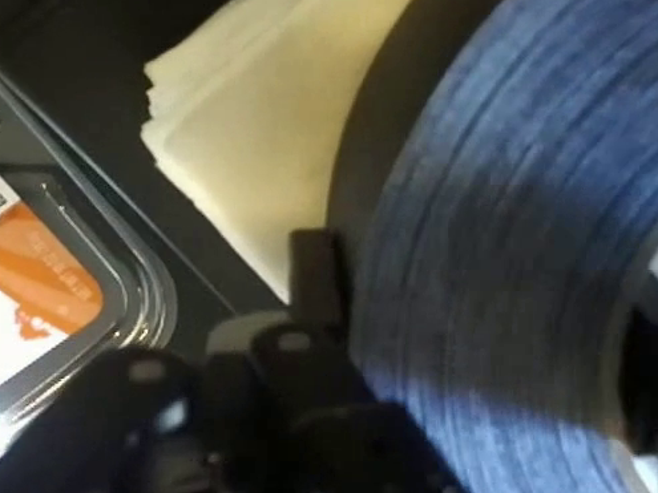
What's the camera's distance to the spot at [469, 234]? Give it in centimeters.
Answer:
13.5
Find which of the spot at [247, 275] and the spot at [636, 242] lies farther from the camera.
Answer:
spot at [247, 275]
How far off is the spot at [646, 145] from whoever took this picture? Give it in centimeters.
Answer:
13.1
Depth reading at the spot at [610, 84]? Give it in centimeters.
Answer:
12.7
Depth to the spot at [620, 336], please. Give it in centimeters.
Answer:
14.3
